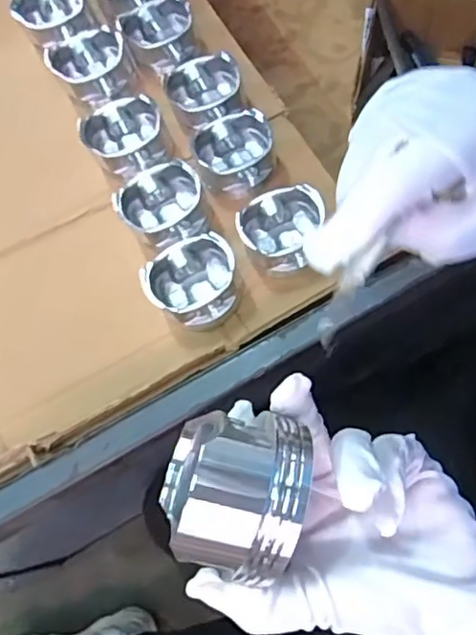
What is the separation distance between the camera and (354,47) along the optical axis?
742 mm

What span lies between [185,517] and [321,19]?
72.0 centimetres

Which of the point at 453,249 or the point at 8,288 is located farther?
the point at 8,288

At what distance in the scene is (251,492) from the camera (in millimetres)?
267

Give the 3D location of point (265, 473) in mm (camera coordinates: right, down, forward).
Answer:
(14, 70, 273)

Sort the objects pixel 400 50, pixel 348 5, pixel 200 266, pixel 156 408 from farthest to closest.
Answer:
1. pixel 348 5
2. pixel 400 50
3. pixel 200 266
4. pixel 156 408

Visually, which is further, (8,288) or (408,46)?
(408,46)

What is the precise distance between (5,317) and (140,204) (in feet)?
0.519

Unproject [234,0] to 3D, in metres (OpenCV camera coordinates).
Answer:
(-0.002, -0.438, 0.789)

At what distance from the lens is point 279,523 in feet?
0.880

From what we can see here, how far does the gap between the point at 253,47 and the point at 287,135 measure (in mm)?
233

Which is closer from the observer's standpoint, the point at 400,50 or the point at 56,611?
the point at 400,50

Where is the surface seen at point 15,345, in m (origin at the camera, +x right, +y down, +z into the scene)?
(-0.190, 0.022, 0.561)

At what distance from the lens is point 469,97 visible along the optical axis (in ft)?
0.730

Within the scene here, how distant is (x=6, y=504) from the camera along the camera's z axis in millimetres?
398

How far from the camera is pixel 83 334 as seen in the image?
1.829 ft

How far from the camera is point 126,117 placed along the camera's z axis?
58.4 centimetres

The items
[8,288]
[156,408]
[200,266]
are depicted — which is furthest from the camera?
[8,288]

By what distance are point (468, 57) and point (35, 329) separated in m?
0.603

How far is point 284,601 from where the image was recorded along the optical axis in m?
0.269

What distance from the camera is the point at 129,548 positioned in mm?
1049

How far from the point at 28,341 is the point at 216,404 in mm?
240

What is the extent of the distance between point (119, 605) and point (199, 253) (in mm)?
726
